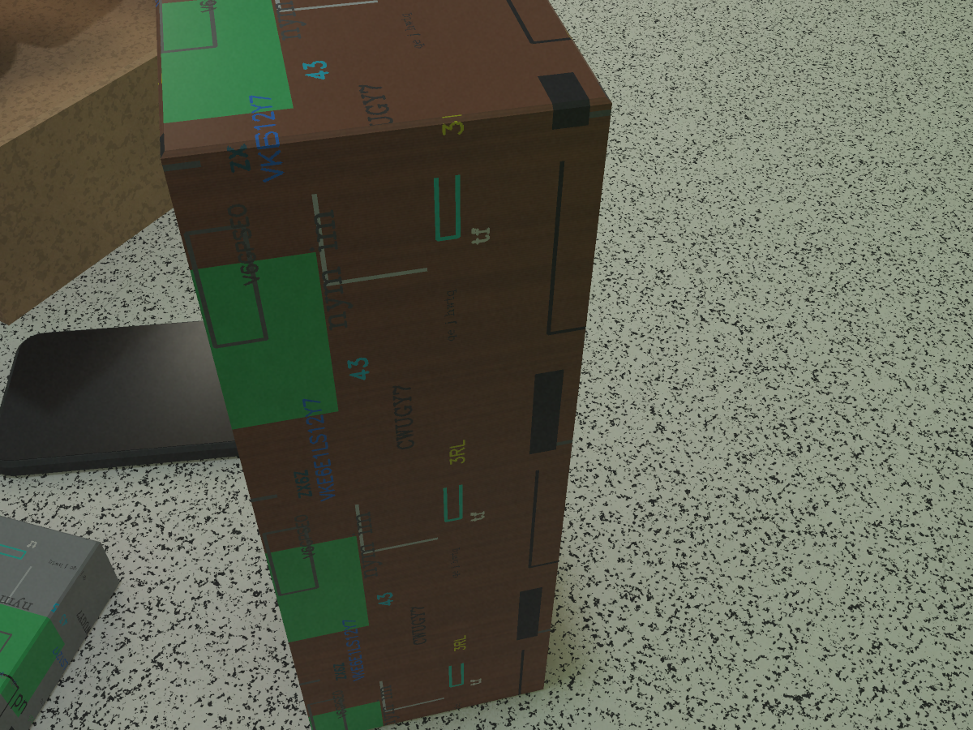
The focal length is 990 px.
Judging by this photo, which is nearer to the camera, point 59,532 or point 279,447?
point 279,447

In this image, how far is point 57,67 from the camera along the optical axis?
1.865 ft

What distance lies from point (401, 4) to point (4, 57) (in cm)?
48.6

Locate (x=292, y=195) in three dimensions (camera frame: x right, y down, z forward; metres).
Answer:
(-0.031, -0.027, 0.160)

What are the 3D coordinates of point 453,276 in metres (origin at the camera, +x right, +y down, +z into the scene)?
(-0.006, -0.016, 0.181)

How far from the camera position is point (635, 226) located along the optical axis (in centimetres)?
47.8

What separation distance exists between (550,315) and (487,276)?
0.018 meters

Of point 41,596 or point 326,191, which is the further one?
point 41,596

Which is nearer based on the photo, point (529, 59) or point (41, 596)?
point (529, 59)

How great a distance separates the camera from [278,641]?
0.324 metres

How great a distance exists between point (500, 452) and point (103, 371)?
23.5 centimetres

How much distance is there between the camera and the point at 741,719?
1.009ft

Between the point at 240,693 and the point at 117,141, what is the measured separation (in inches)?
9.93

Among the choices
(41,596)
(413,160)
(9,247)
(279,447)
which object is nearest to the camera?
(413,160)

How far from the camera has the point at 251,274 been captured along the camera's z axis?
0.557 ft

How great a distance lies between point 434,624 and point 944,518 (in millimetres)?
204

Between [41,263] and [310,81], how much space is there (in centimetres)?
30.8

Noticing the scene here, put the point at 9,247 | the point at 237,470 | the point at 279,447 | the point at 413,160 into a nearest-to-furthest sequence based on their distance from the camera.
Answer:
the point at 413,160 → the point at 279,447 → the point at 237,470 → the point at 9,247

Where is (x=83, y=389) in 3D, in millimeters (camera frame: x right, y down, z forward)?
(-158, 10, 389)

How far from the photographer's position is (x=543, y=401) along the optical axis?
212 mm

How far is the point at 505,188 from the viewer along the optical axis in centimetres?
17.0

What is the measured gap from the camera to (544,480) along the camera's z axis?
0.765 ft

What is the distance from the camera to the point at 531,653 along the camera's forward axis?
293 millimetres
